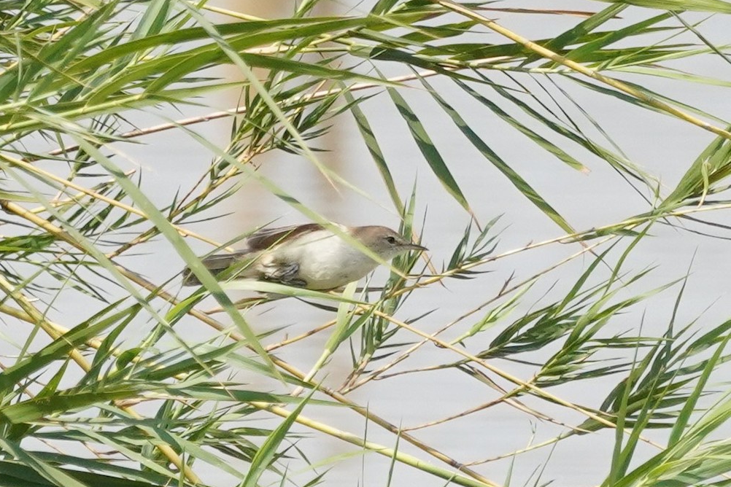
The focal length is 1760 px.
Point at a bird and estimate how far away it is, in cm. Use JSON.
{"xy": [309, 254], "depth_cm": 101.7}
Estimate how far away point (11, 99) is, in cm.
61.0
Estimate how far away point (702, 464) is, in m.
0.687
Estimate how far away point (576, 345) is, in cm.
83.3
